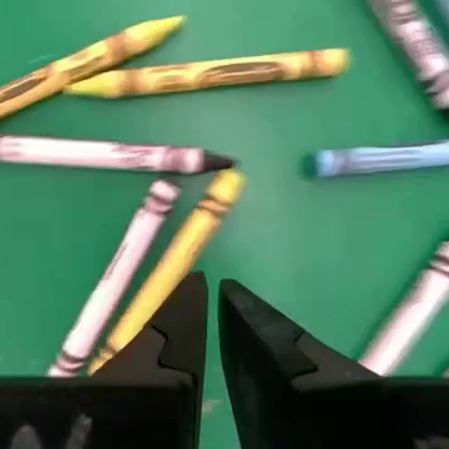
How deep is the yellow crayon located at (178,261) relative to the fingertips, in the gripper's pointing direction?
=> ~27 mm.
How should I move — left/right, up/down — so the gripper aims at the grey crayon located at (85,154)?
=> Left 41 mm; up 31 mm.
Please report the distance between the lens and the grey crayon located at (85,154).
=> ~134 mm.
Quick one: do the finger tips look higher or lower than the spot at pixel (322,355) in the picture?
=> Higher.
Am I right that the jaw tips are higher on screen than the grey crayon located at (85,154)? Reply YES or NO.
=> NO.
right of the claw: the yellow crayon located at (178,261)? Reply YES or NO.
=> NO.
